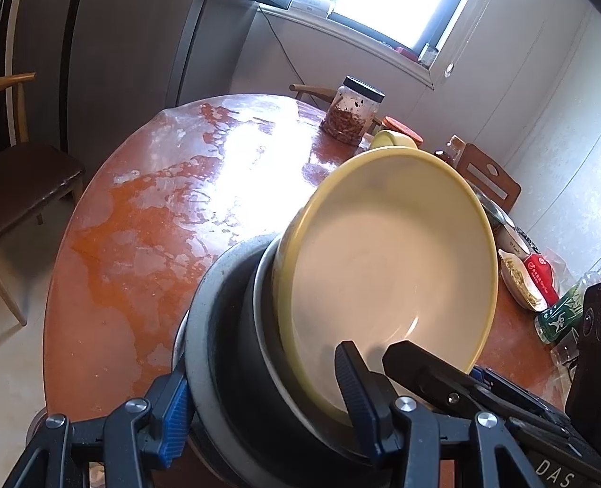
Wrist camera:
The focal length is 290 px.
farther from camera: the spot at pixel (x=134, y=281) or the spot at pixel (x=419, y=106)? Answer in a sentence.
Comparing the spot at pixel (x=134, y=281) with the spot at pixel (x=419, y=106), the object at greater depth is the spot at pixel (x=419, y=106).

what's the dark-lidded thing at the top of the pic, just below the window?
a clear jar with reddish-brown contents

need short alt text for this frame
Gripper and stacked bowls on a wet table

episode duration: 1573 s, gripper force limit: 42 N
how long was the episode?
1573 s

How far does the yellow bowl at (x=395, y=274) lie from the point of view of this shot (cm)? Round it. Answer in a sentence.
The distance from the camera to the yellow bowl at (x=395, y=274) is 14 cm.

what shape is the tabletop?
The tabletop is rounded, with a curved edge.

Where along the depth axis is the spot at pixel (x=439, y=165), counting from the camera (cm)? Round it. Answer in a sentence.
Relative to the camera, the spot at pixel (x=439, y=165) sits at a depth of 11 cm.

